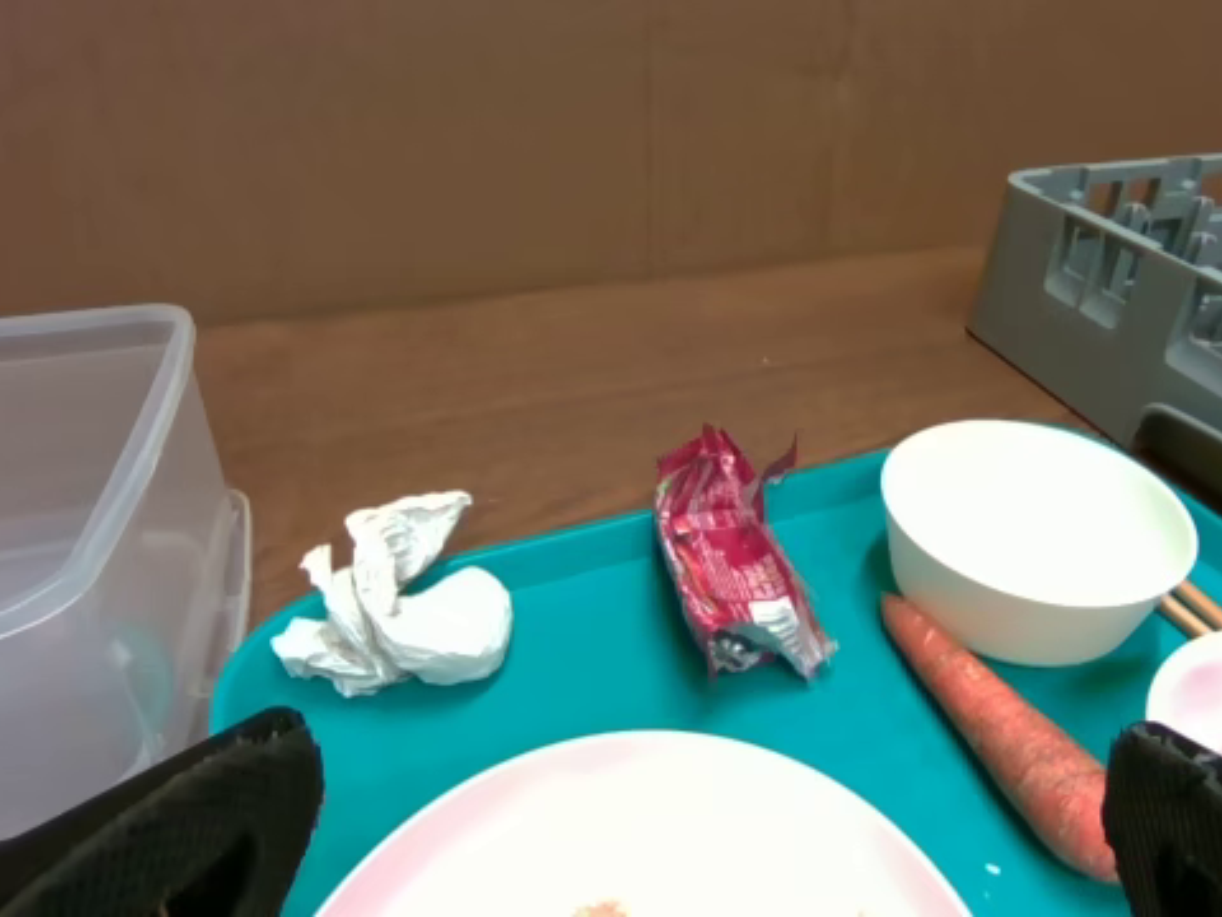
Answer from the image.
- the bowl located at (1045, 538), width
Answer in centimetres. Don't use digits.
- Eleven centimetres
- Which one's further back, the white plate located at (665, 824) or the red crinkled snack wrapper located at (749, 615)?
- The red crinkled snack wrapper
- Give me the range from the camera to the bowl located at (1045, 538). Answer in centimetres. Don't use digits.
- Thirty-six centimetres
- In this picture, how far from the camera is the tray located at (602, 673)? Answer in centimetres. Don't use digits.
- Thirty-one centimetres
